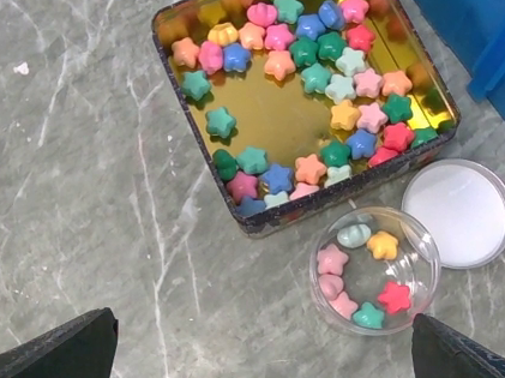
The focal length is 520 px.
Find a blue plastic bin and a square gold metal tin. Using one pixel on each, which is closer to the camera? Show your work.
Blue plastic bin: at (491, 11), depth ≈ 34.5 cm
Square gold metal tin: at (282, 115), depth ≈ 40.6 cm
Comparison: 34.5 < 40.6
Closer to the camera: blue plastic bin
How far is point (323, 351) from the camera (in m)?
0.38
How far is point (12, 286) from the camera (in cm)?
38.6
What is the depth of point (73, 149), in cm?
40.5
